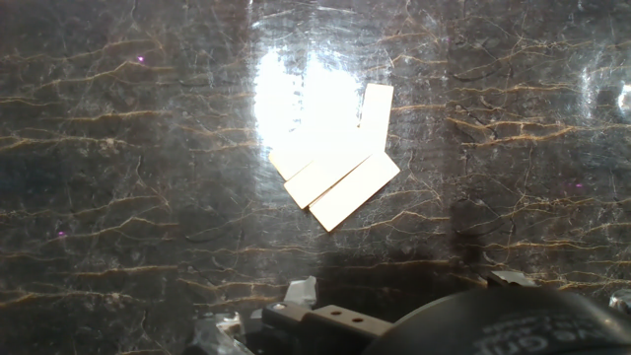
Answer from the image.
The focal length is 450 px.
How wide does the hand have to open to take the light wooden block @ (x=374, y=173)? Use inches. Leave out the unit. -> 1
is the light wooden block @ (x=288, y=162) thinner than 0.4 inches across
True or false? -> false
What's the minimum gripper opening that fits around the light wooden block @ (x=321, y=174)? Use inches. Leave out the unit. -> 1
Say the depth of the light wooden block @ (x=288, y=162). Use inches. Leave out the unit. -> 14
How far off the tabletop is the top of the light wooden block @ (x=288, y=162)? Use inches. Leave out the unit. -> 3
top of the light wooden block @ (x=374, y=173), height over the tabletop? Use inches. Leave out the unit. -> 3
